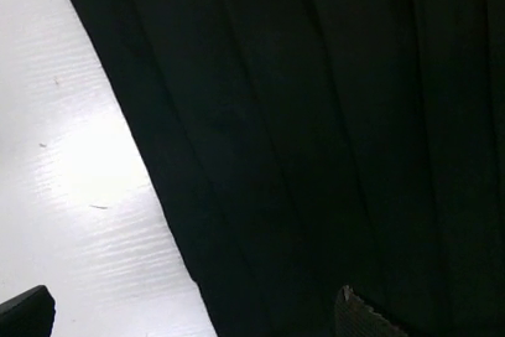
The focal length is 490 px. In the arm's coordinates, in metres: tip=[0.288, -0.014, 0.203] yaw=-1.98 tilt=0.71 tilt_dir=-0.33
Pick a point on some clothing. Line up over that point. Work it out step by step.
Clothing: at (368, 114)
Spot straight below the gripper: (221, 215)
Gap right in the picture ~ 0.093 m
Gap up in the picture ~ 0.067 m
Picture right, in the arm's axes = (cos(yaw), sin(yaw)) = (cos(-1.98), sin(-1.98)) = (-0.398, -0.917)
Picture up, in the arm's axes = (-sin(yaw), cos(yaw)) = (0.917, -0.398)
Move = gap right * picture right + gap up * picture up = 0.093 * (-0.398, -0.917) + 0.067 * (0.917, -0.398) = (0.024, -0.112) m
Target = tip + move = (0.288, -0.014) + (0.024, -0.112) = (0.312, -0.126) m
Length of the move = sqrt(0.024**2 + (-0.112)**2) = 0.115 m
Lined up before the move (within 0.02 m)? 0.115 >= 0.02, so no
